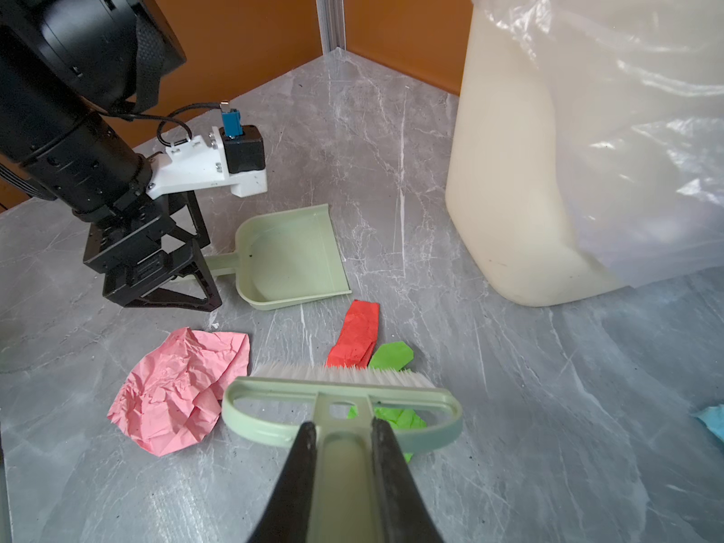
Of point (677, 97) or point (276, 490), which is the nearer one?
point (276, 490)

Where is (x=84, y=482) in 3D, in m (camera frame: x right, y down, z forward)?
(-0.229, 0.163, 0.242)

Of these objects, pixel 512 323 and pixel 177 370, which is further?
pixel 512 323

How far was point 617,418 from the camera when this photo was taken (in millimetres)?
256

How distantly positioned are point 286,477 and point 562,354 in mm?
294

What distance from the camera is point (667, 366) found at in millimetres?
277

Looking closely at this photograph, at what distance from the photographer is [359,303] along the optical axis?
12.31 inches

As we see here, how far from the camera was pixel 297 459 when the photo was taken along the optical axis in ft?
0.230

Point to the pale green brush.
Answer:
(338, 409)

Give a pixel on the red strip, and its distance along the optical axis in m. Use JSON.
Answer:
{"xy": [354, 335], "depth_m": 0.286}

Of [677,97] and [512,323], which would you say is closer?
[677,97]

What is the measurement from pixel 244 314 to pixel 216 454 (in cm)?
12.1

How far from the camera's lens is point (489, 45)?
216 mm

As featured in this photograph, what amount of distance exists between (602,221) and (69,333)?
0.478 metres

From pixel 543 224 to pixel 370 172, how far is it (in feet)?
0.862

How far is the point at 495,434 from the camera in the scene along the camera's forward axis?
253 mm

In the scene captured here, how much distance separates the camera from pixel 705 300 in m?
0.309

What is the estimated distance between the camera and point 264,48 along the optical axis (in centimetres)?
60.7

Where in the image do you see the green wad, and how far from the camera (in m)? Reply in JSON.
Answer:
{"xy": [390, 355], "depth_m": 0.272}

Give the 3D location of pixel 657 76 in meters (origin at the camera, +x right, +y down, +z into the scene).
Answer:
(0.115, -0.071, 0.124)
